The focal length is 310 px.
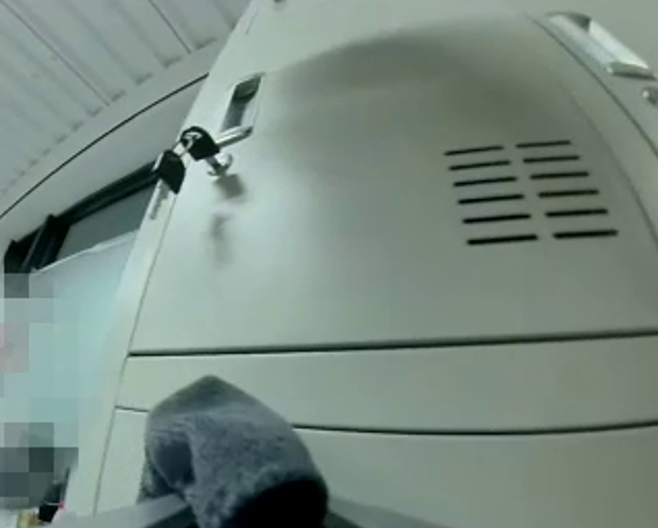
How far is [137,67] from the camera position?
166.5 cm

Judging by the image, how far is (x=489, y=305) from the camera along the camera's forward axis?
11.6 centimetres

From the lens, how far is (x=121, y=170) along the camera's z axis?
198.6cm

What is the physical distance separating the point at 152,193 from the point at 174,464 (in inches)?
87.79

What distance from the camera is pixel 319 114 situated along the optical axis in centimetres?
21.4

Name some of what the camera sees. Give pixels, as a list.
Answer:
- cloth [230, 473]

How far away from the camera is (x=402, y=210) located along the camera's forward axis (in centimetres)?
15.0

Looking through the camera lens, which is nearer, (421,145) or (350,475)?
(350,475)

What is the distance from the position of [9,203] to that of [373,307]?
3.719m

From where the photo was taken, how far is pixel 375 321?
4.87 inches

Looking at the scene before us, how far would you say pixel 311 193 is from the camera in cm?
17.3

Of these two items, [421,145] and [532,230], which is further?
[421,145]

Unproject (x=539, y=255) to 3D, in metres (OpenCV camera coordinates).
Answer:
(0.084, -0.006, 0.121)

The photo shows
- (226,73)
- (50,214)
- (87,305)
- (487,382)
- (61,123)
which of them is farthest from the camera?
(50,214)

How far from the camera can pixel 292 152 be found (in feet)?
0.653

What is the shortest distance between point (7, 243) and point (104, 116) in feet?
7.117

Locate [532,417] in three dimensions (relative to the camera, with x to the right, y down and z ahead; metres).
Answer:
(0.070, 0.047, 0.091)

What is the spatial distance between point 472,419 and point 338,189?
12.4 centimetres
